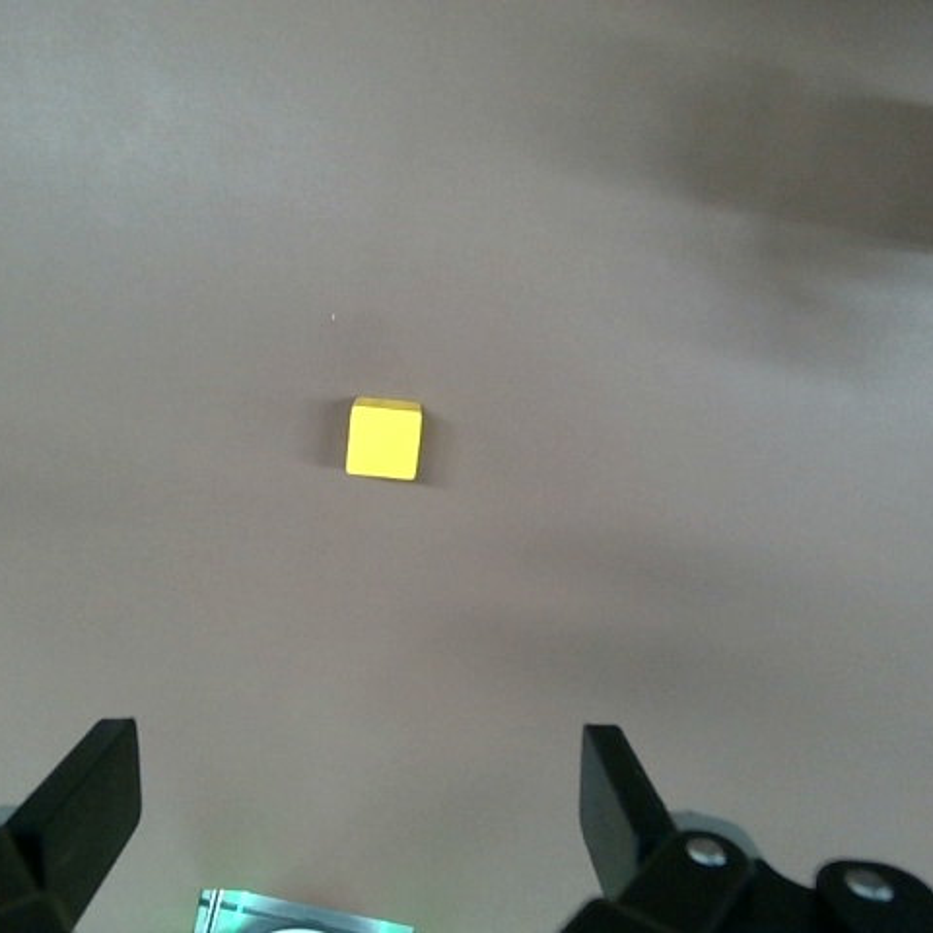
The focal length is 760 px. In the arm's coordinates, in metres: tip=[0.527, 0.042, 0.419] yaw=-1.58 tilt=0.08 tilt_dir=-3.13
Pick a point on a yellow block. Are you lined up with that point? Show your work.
Yellow block: pixel (383, 436)
Spot straight below the gripper: (395, 452)
Offset right in the picture ≈ -0.007 m
Offset up in the picture ≈ 0.012 m
Picture right, in the arm's axes = (cos(yaw), sin(yaw)) = (cos(-1.58), sin(-1.58)) = (-0.009, -1.000)
Picture up, in the arm's axes = (-sin(yaw), cos(yaw)) = (1.000, -0.009)
Move = offset right · picture right + offset up · picture up = -0.007 · (-0.009, -1.000) + 0.012 · (1.000, -0.009) = (0.012, 0.007) m
Goal = tip + move = (0.527, 0.042) + (0.012, 0.007) = (0.539, 0.049) m
Distance to move = √(0.012² + 0.007²) = 0.014 m
Lined up (within 0.02 m)? 0.014 < 0.02, so yes
